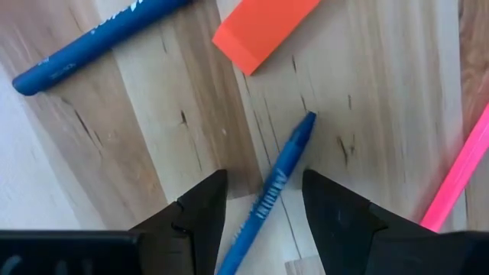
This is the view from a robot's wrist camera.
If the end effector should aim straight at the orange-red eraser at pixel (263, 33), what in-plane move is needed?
Left by 0.4 cm and up by 6.1 cm
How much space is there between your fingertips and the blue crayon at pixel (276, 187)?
0.7 cm
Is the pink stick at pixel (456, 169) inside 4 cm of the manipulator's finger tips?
No
